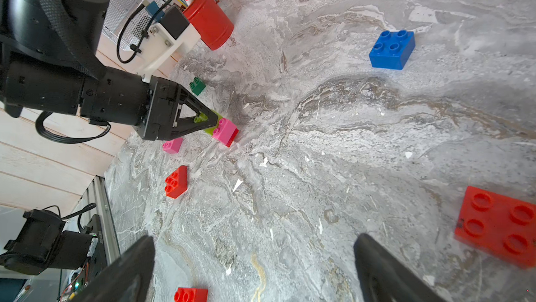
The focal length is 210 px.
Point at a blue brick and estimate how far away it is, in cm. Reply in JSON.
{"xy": [393, 48], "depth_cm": 22.2}
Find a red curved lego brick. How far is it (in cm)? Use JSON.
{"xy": [175, 188], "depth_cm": 35.4}
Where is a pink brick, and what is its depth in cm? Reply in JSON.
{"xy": [171, 148], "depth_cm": 43.5}
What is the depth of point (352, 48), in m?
0.284
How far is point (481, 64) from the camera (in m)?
0.184
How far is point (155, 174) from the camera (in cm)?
46.0
